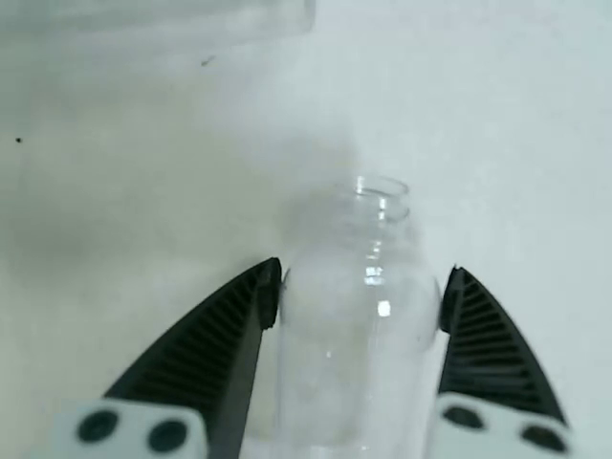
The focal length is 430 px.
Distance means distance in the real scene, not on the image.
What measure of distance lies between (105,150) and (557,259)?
0.494 feet

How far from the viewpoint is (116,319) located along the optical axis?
143 millimetres

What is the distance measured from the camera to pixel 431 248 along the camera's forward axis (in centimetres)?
14.6

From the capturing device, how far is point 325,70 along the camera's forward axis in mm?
125

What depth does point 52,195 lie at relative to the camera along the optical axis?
0.131 meters

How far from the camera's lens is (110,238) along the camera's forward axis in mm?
136

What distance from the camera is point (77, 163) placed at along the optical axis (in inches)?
5.08

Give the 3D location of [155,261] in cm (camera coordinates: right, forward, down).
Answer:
(-5.1, 13.7, 1.0)

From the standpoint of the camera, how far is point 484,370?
0.089 m

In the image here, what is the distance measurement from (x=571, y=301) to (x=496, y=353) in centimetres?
8.1

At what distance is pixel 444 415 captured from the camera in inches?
3.00

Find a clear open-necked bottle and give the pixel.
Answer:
(359, 326)

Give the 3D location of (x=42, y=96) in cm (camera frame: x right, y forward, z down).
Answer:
(-7.8, 12.4, -3.8)

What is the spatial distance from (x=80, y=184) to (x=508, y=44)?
0.135 meters

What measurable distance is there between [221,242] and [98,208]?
0.038m
